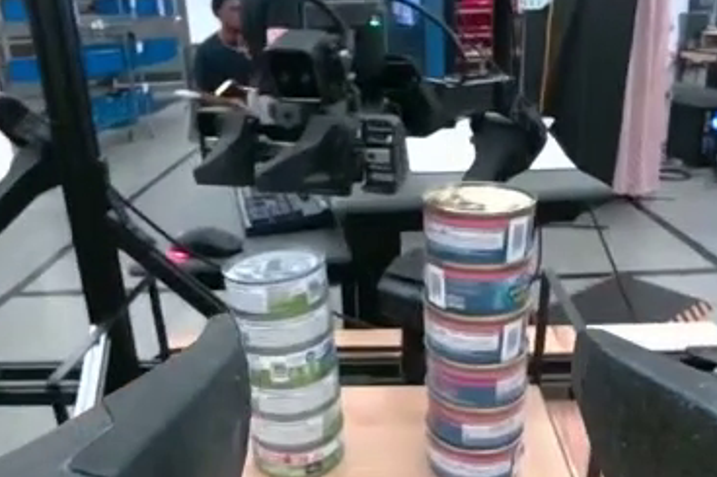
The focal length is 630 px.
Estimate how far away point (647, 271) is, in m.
3.304
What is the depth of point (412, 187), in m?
1.034
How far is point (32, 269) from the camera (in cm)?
369.5
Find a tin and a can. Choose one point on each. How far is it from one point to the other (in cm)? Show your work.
Tin: at (466, 291), depth ≈ 46.2 cm
Can: at (476, 213), depth ≈ 44.3 cm
Difference across the image ≈ 5.6 cm
Depth difference = 46.2 - 44.3 = 1.9 cm
Distance = √(difference across the image² + depth difference²) = √(5.6² + 1.9²) = 5.9 cm
